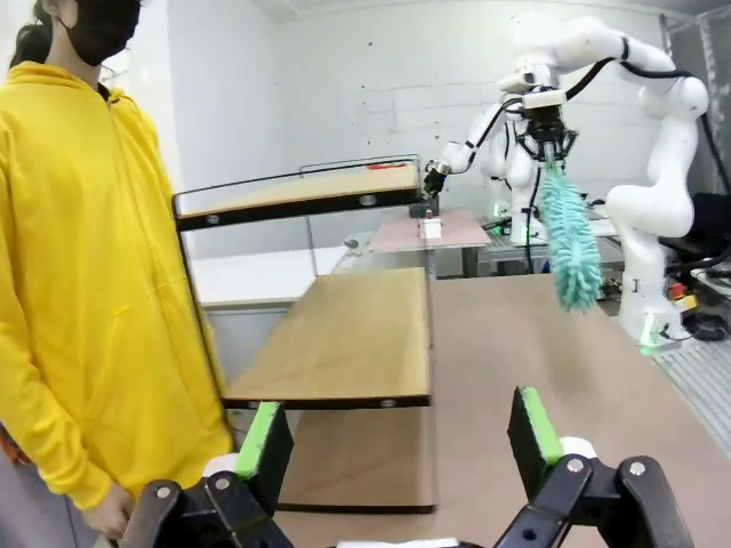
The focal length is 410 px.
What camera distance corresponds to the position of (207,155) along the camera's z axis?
2087mm

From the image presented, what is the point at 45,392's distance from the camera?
403 millimetres

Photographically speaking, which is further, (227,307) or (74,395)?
(227,307)

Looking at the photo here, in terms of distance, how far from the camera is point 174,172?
1817mm

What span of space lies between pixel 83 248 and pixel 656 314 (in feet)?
3.809

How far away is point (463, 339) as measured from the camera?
31.03 inches

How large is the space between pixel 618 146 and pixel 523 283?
11.016ft

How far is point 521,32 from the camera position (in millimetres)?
675

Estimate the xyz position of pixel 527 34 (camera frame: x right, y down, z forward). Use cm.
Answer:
(31.4, -47.8, 66.5)

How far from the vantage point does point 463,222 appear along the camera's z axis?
233.8cm

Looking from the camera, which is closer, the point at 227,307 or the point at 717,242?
the point at 227,307

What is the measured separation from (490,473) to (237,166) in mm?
2433

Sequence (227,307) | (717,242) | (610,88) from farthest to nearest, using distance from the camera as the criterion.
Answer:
(610,88)
(717,242)
(227,307)

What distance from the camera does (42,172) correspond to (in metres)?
0.381

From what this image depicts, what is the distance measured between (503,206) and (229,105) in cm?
190.1

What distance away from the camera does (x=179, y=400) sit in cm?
58.1

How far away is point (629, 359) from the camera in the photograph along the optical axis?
24.44 inches

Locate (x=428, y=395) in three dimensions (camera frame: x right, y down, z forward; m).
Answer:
(0.055, 0.101, 0.351)

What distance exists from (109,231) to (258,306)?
74.0 cm

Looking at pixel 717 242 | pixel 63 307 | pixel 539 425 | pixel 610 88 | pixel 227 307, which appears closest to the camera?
pixel 539 425

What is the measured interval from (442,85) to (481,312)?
10.109ft

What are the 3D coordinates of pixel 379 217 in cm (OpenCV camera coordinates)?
(12.8, -57.0, 373.2)

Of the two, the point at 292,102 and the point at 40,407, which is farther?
the point at 292,102
